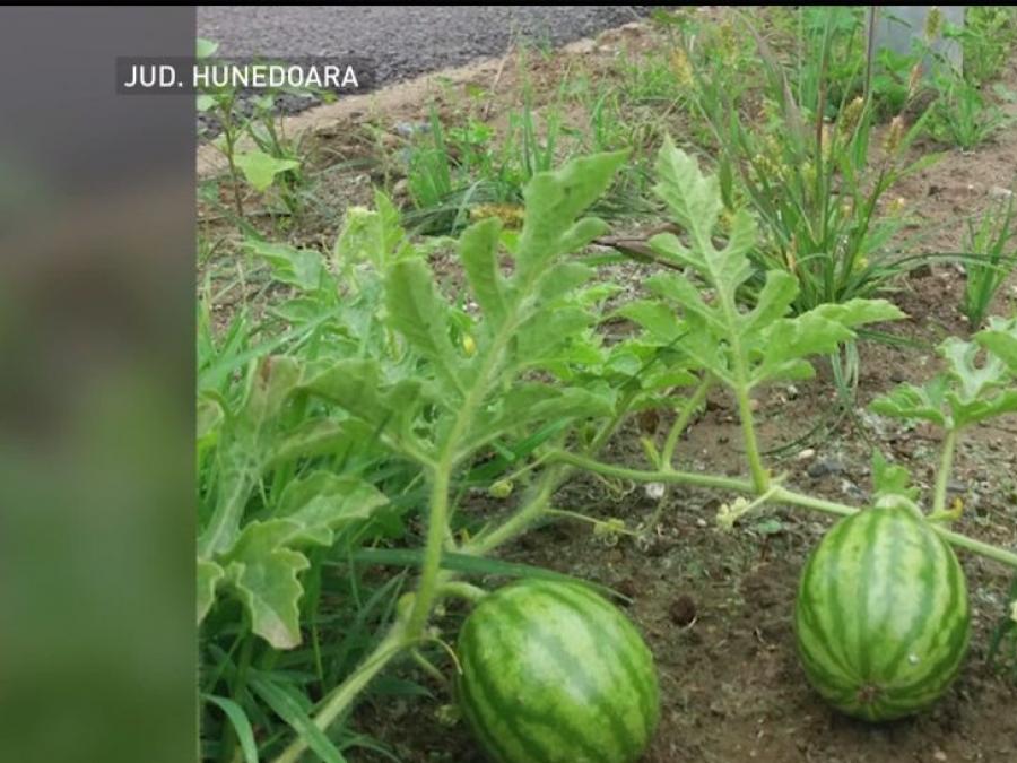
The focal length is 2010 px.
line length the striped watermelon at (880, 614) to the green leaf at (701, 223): 28 centimeters.
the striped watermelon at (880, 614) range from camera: 118 centimeters.
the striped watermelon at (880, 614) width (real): 10 centimeters.
